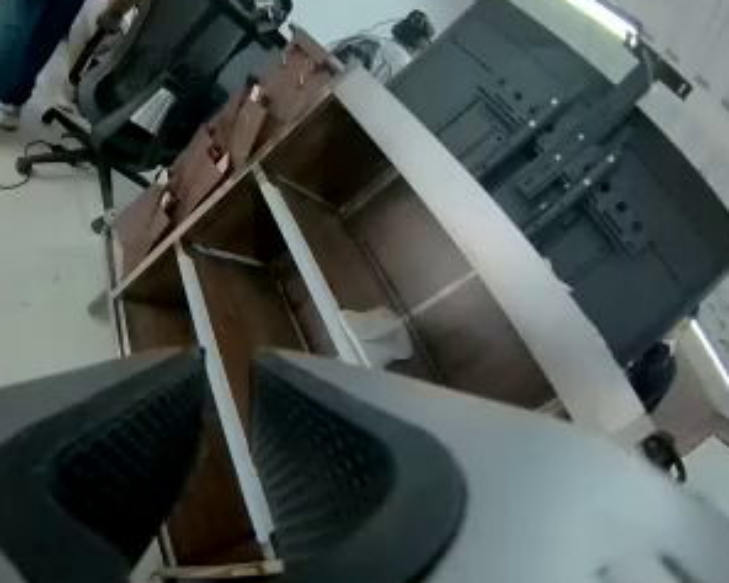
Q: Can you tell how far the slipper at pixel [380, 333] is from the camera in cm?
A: 74.2 cm.
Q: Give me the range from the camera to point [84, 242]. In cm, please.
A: 111.9 cm.
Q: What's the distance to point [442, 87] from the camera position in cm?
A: 119.2 cm.
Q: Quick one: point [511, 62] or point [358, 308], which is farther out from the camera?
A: Point [511, 62].
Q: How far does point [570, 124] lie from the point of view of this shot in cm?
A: 102.2 cm.
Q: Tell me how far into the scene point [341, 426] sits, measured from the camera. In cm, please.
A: 8.5 cm.
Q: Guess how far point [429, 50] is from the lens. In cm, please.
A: 121.7 cm.
